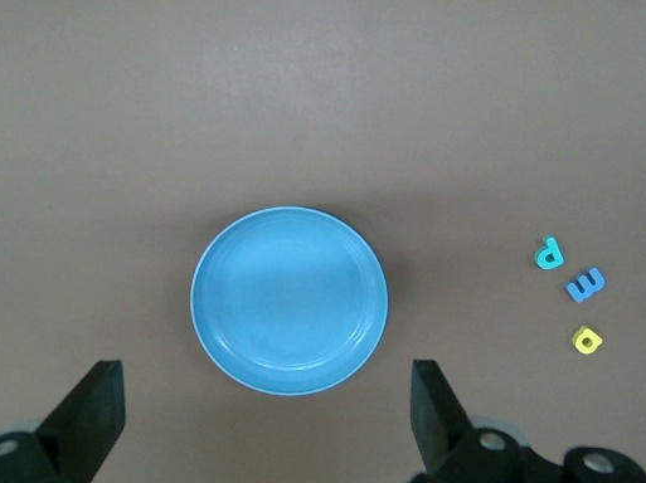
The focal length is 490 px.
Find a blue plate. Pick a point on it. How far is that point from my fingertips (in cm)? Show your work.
Where the fingertips would meet: pixel (269, 371), depth: about 16.4 cm
Blue plate: pixel (289, 301), depth: about 50.7 cm
Ahead = object depth - fingertip depth = 50.7 - 16.4 = 34.3 cm
Right of the fingertips: about -0.1 cm
Down from the fingertips: about 5.7 cm
Distance = sqrt(ahead^2 + right^2 + down^2) = sqrt(34.3^2 + (-0.1)^2 + 5.7^2) = 34.8 cm
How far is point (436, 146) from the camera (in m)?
0.491
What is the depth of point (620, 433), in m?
0.528
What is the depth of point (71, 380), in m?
0.526
